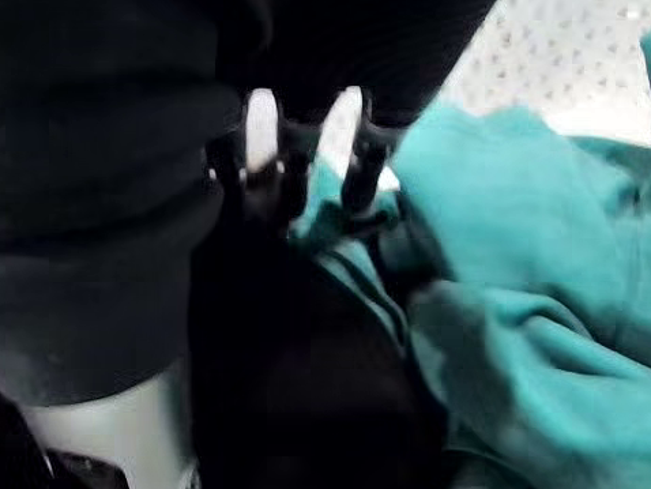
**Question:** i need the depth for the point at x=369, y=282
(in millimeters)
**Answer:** ~136 millimeters

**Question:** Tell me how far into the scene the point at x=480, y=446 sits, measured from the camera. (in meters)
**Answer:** ~0.12 meters

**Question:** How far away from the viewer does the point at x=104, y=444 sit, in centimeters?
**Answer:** ~6 centimeters

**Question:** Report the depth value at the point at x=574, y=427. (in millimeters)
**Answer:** ~103 millimeters

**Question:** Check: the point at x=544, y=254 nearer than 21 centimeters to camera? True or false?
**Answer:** true

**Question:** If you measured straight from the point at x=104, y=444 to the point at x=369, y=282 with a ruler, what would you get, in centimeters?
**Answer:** ~9 centimeters

